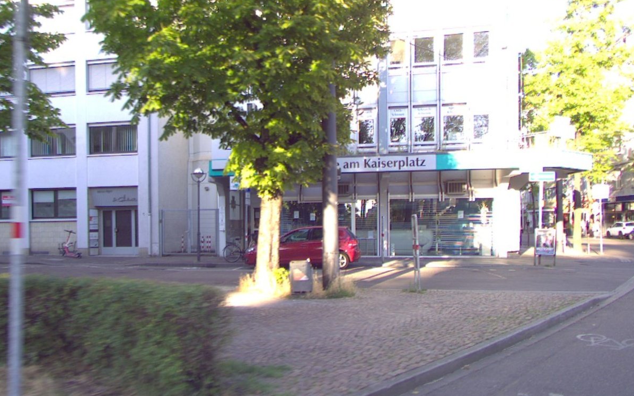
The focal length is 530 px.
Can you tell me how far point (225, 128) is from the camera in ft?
38.3

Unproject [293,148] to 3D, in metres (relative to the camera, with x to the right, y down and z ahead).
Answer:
(-0.48, -0.93, 10.48)

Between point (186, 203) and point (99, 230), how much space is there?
5029 millimetres

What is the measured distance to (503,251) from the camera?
887 inches

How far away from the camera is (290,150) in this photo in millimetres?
10601

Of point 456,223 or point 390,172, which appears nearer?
point 390,172

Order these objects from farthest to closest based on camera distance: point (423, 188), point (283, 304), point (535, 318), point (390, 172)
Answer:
point (423, 188)
point (390, 172)
point (283, 304)
point (535, 318)

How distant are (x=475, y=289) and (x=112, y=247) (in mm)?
18091

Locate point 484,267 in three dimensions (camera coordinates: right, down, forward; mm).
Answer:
(5250, 2156, 17668)

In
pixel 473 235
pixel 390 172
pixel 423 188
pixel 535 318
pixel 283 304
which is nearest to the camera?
pixel 535 318

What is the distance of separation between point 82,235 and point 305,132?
54.5 ft

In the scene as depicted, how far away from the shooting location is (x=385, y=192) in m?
22.9

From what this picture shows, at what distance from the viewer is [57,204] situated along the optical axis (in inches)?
949

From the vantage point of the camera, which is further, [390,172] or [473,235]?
[473,235]

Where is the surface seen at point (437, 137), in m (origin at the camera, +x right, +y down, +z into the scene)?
(4.96, -2.44, 23.36)

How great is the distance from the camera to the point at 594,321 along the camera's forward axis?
8.69m

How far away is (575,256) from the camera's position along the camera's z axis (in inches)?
871

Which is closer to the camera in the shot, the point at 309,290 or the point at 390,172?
the point at 309,290

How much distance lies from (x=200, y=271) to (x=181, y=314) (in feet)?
28.9

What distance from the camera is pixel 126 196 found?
24.0 metres

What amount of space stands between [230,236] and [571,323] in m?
17.3

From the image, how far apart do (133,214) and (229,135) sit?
566 inches

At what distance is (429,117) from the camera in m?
27.0
